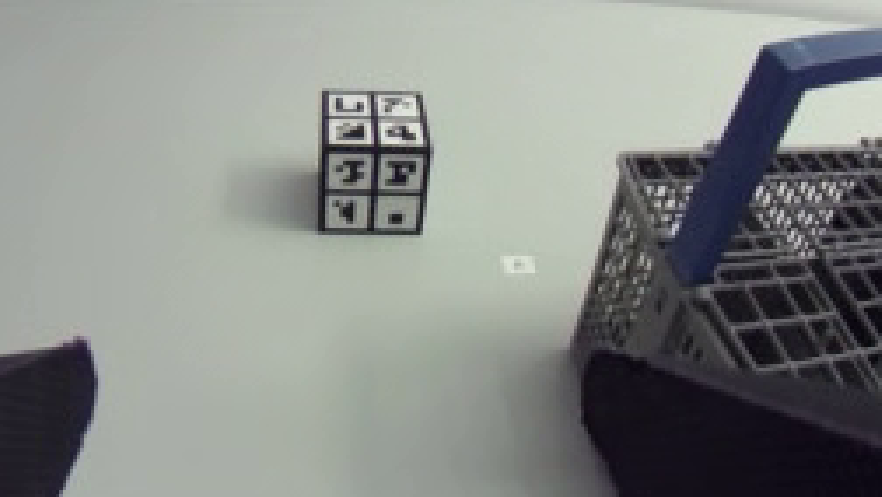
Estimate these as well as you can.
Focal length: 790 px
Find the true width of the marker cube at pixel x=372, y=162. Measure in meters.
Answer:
0.061 m.
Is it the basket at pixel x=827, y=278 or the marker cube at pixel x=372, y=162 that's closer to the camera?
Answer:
The basket.
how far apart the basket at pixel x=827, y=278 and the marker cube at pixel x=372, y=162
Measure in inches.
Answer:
9.5 in.
